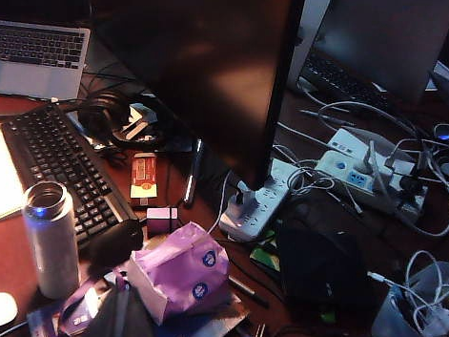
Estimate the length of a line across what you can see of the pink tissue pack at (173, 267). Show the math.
Real size ≈ 10.9 cm
Endpoints: (160, 243), (196, 310)
Size in the image = sqrt((196 - 160)^2 + (310 - 243)^2) = 76 px
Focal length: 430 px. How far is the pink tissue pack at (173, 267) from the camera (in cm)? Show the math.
Distance = focal length * real size / size in the image = 430 * 10.9 / 76 = 61.7 cm
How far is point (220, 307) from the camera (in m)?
0.66
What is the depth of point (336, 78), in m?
1.26
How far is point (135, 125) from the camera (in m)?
1.01
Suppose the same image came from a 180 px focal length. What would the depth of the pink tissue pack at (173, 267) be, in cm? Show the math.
Distance = focal length * real size / size in the image = 180 * 10.9 / 76 = 25.8 cm
